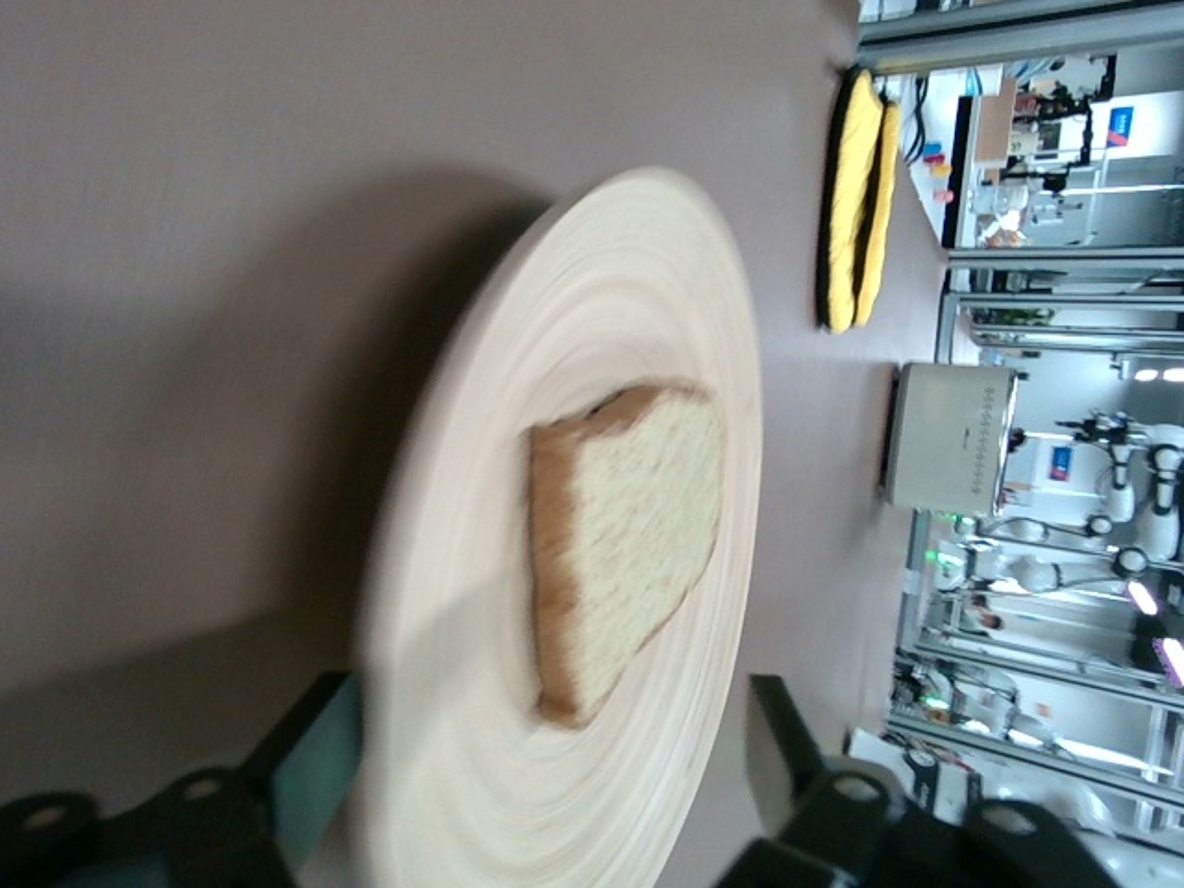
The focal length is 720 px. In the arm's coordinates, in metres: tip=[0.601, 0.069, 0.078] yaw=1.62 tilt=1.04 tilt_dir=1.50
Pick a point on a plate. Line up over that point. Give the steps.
Plate: pixel (618, 295)
Spot straight below the gripper: (414, 677)
Offset right in the image ≈ 0.120 m
Offset up in the image ≈ 0.098 m
Image right, in the arm's axes = (cos(yaw), sin(yaw)) = (cos(1.62), sin(1.62)) = (-0.049, 0.999)
Image up, in the arm's axes = (-sin(yaw), cos(yaw)) = (-0.999, -0.049)
Move = offset right * image right + offset up * image up = 0.120 * (-0.049, 0.999) + 0.098 * (-0.999, -0.049) = (-0.104, 0.115) m
New position = tip + move = (0.601, 0.069) + (-0.104, 0.115) = (0.497, 0.184) m
Length of the move = sqrt((-0.104)^2 + 0.115^2) = 0.155 m
Lined up before moving (within 0.02 m)? 0.155 >= 0.02, so no
